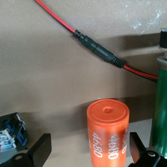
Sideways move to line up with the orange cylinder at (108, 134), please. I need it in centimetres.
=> For the orange cylinder at (108, 134): 1.9 cm to the right.
